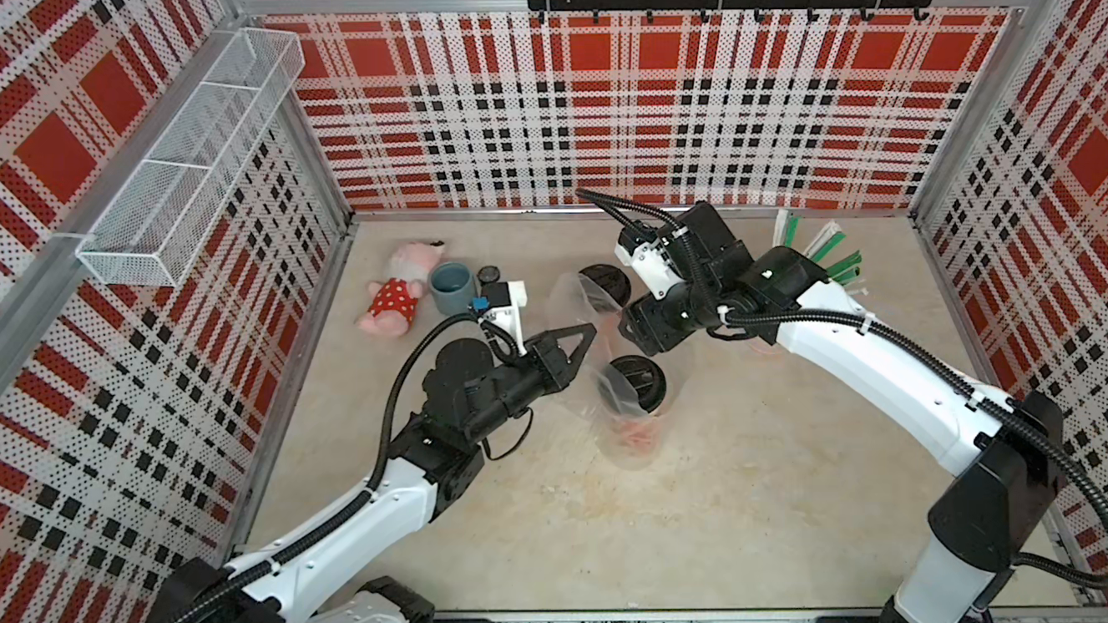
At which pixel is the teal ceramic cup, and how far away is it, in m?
(449, 279), 1.057 m
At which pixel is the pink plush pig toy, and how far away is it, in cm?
(392, 309), 100.9 cm
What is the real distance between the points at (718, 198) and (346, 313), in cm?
75.7
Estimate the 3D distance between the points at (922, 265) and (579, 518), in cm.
78.3
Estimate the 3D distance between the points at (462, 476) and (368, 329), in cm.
49.9
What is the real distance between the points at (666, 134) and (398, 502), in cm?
82.8
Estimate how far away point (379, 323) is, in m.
0.999
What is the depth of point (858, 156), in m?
1.195
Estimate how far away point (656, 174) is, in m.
1.241
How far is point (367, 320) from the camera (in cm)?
101.8
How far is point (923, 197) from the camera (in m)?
1.225
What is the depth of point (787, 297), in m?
0.540
